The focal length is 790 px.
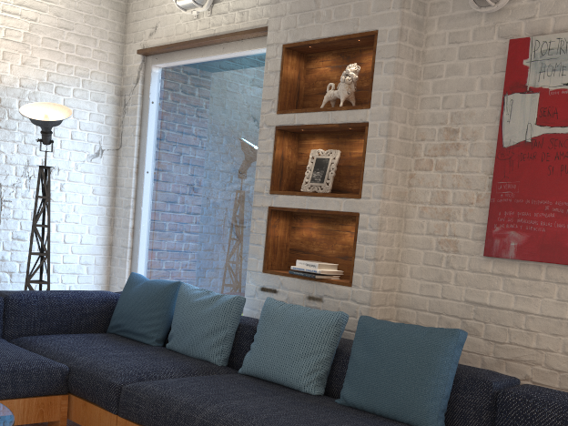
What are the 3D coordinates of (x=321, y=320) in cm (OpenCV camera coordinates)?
(17, 49, 358)

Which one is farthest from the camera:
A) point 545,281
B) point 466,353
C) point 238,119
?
point 238,119

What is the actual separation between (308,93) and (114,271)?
2.28 meters

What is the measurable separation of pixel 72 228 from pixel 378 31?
2869 millimetres

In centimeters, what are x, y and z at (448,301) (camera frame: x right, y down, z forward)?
(78, 42, 374)

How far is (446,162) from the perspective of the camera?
383 cm

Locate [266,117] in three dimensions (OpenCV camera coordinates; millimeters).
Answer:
(-100, -524, 4543)

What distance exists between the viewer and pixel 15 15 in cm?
547

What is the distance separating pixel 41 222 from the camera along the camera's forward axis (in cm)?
564

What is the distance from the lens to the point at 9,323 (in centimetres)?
445

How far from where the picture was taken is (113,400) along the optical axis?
3.55 m

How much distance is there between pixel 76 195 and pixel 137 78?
0.95 m

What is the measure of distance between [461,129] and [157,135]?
268 cm

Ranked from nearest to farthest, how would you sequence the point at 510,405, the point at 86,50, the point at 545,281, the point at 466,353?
the point at 510,405, the point at 545,281, the point at 466,353, the point at 86,50

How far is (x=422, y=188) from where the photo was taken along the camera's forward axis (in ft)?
12.8

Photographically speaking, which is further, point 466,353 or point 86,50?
point 86,50

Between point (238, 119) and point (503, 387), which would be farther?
point (238, 119)

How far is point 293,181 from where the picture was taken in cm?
457

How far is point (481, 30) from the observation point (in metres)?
3.75

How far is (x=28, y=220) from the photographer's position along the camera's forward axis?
557 centimetres

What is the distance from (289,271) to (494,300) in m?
1.18

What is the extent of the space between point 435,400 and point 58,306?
2.51 metres

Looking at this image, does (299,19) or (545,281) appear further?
(299,19)
